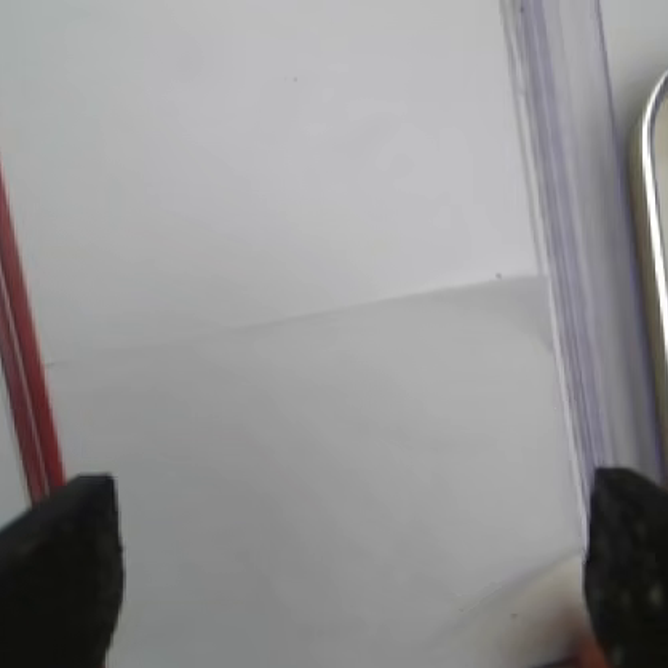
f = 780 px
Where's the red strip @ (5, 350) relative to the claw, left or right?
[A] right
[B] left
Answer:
B
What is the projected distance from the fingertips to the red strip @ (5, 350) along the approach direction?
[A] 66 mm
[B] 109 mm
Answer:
B
